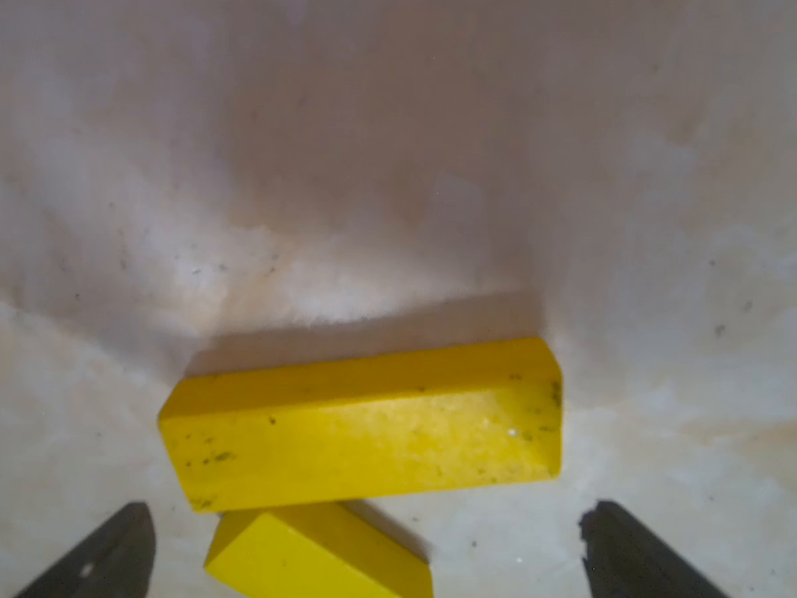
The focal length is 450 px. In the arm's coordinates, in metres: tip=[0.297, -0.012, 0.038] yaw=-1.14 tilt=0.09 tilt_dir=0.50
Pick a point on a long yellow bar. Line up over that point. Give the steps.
Long yellow bar: pixel (362, 428)
Going straight down, the gripper lands at: (367, 483)
Gap right in the picture ≈ -0.002 m
Gap up in the picture ≈ 0.015 m
Picture right, in the arm's axes = (cos(yaw), sin(yaw)) = (cos(-1.14), sin(-1.14)) = (0.418, -0.909)
Picture up, in the arm's axes = (-sin(yaw), cos(yaw)) = (0.909, 0.418)
Move = gap right × picture right + gap up × picture up = -0.002 × (0.418, -0.909) + 0.015 × (0.909, 0.418) = (0.013, 0.008) m
New position = tip + move = (0.297, -0.012) + (0.013, 0.008) = (0.310, -0.004) m
Distance to move = √(0.013² + 0.008²) = 0.015 m
Lined up before moving (within 0.02 m)? 0.015 < 0.02, so yes
